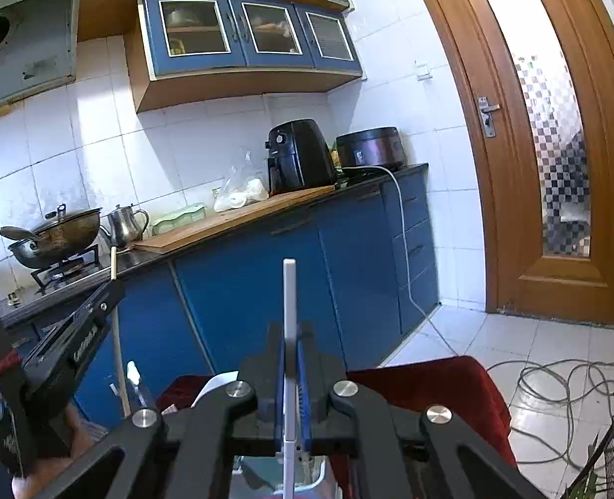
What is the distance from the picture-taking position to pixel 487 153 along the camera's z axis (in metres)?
1.132

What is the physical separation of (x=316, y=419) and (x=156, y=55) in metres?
1.095

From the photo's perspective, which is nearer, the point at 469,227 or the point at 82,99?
the point at 82,99

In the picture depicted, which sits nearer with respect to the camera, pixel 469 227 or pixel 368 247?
pixel 368 247

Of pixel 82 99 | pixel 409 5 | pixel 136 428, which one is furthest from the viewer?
pixel 409 5

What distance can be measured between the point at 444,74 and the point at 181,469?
1.528 metres

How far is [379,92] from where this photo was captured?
1410mm

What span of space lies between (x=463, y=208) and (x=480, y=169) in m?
0.220

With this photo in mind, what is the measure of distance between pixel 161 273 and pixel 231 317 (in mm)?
227

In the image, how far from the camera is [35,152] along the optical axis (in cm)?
74.9

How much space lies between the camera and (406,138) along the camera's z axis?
1.414m

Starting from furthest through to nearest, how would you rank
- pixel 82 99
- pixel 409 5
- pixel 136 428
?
pixel 409 5
pixel 82 99
pixel 136 428

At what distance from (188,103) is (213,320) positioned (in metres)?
0.956

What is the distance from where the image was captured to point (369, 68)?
1.386 meters

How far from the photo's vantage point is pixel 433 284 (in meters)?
1.533

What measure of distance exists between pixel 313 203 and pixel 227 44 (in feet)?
2.284

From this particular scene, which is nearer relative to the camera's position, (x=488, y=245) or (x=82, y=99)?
(x=82, y=99)

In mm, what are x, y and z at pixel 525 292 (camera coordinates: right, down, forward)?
(1067, 201, 1183)

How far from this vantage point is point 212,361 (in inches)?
29.50

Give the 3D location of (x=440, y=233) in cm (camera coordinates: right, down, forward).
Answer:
(69.5, -8.4, 146.6)

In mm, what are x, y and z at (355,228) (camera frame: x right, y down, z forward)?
(174, -76, 1086)

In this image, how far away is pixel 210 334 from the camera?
0.745 metres

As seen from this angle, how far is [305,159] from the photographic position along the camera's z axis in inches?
44.94
